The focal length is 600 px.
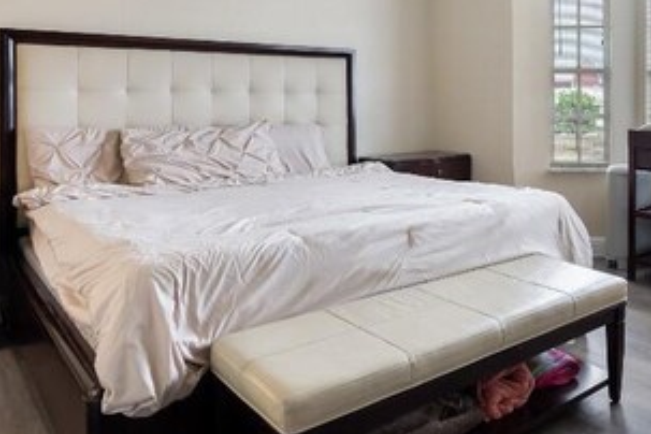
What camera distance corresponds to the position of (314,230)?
2.26 m

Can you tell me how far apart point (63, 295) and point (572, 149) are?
11.8ft

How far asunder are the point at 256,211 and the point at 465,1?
3104mm

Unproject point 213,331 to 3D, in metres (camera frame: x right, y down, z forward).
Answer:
(-0.32, 0.34, 2.03)

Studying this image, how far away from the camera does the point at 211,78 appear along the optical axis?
4246mm

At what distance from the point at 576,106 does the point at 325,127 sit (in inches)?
78.3

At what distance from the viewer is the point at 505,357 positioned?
6.58 feet

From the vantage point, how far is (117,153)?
390 centimetres

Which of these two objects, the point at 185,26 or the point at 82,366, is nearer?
the point at 82,366

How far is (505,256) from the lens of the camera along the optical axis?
8.73 feet

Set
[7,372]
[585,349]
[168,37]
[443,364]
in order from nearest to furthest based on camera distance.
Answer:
[443,364] < [585,349] < [7,372] < [168,37]

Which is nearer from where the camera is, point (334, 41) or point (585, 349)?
point (585, 349)

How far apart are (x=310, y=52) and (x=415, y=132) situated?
1271mm

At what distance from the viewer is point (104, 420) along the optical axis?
1.92 m

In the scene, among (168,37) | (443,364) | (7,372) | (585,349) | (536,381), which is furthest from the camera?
(168,37)

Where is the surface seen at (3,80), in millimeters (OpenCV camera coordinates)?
(-1698, -774, 3692)

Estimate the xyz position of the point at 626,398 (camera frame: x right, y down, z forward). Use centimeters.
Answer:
(124, 76, 239)

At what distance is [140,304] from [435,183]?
2024mm

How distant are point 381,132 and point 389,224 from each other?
2.84 metres

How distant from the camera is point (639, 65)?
13.7ft

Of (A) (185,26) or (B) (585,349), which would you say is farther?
(A) (185,26)

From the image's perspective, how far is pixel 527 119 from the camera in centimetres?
451

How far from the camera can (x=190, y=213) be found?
279cm
